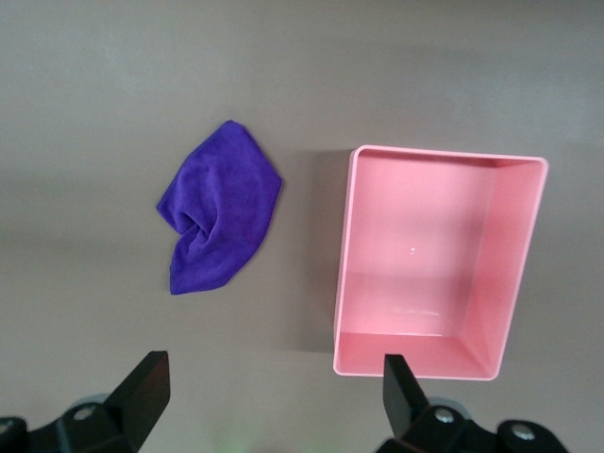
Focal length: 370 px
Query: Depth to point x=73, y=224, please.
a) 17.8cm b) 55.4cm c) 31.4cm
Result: b
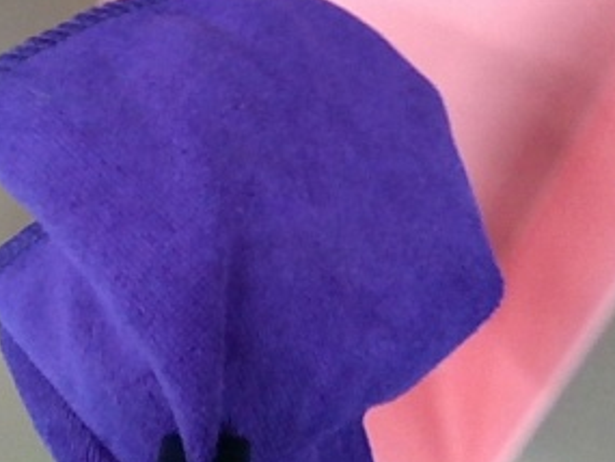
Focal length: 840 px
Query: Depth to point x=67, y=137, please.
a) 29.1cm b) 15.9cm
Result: b
